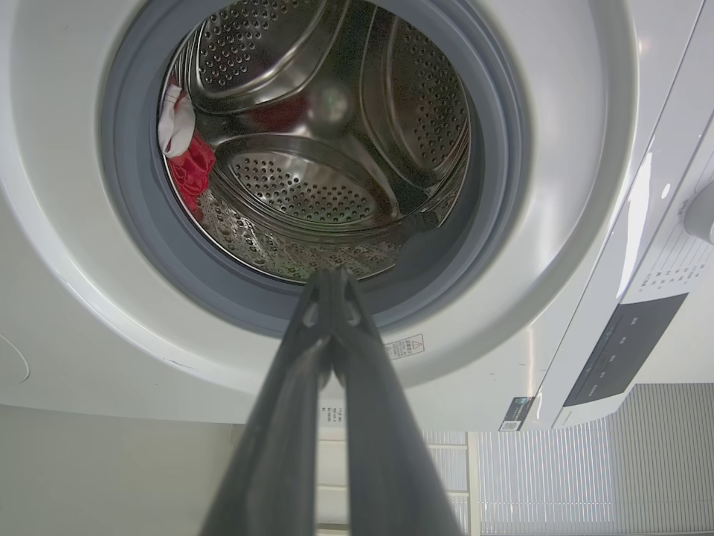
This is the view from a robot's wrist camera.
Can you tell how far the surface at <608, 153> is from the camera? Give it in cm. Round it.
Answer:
28 cm
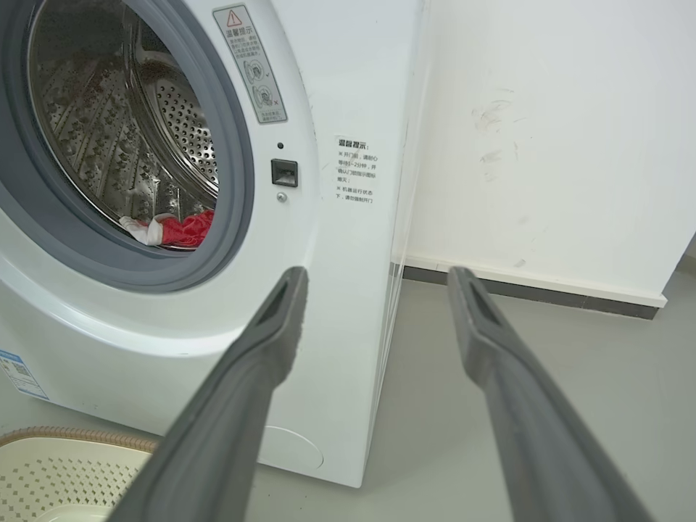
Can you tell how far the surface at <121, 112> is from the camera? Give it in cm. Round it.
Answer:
69 cm
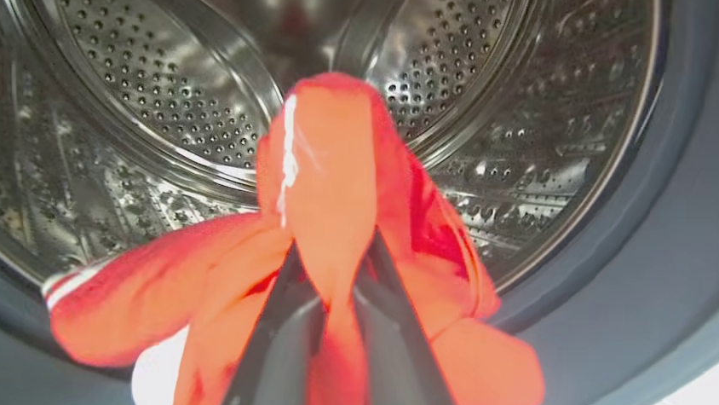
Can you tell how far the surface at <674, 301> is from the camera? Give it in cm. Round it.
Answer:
17 cm
